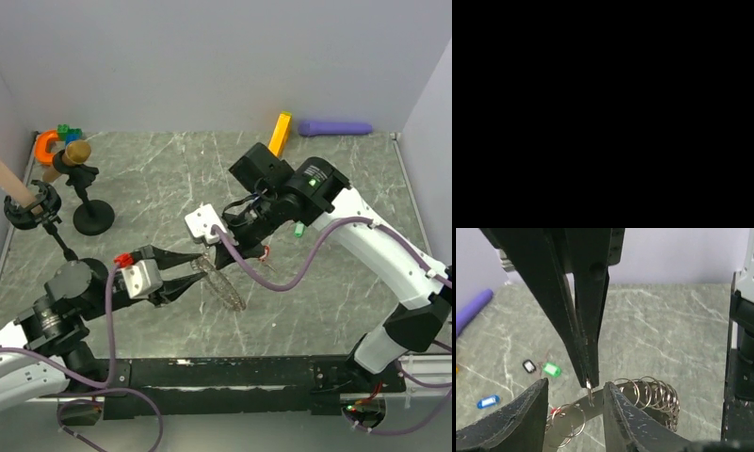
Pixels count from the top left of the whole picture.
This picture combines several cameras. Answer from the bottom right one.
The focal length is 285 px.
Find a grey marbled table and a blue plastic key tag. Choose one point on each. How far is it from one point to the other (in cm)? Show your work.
Grey marbled table: pixel (677, 325), depth ≈ 62.0 cm
Blue plastic key tag: pixel (487, 401), depth ≈ 58.1 cm
Offset in the image plane ≈ 43.1 cm
Depth offset = 62.0 − 58.1 = 3.9 cm
Distance = √(offset in the image plane² + depth offset²) = √(43.1² + 3.9²) = 43.3 cm
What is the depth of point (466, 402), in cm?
60.0
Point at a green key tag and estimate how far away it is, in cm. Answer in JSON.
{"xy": [550, 368], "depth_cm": 60.6}
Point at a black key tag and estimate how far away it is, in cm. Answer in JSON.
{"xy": [528, 365], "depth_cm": 63.2}
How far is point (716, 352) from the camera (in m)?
0.540
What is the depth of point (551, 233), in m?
0.121
